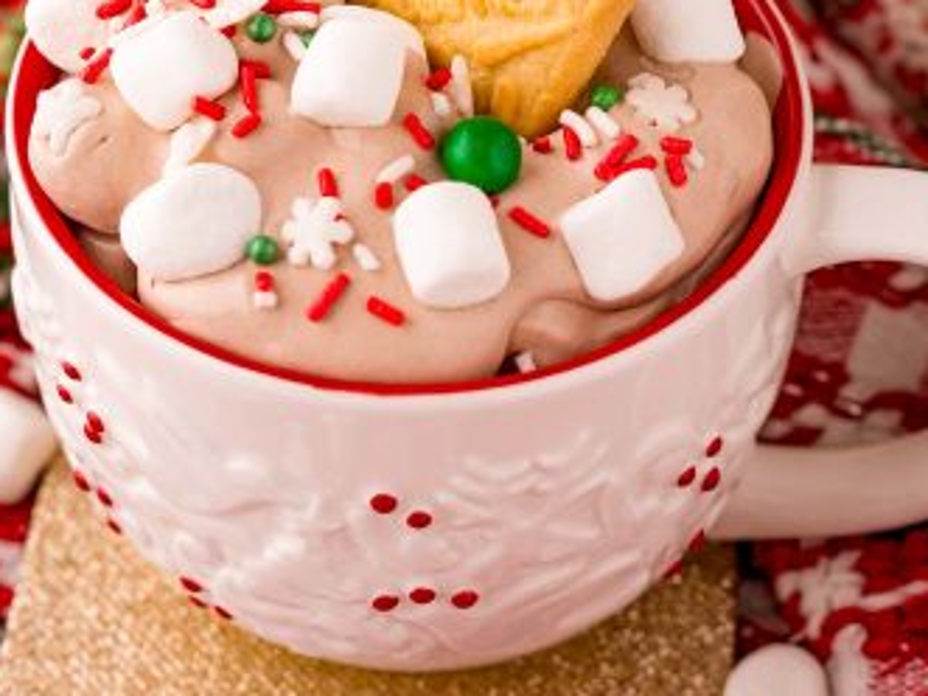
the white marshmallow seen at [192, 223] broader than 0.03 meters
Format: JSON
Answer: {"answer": false}
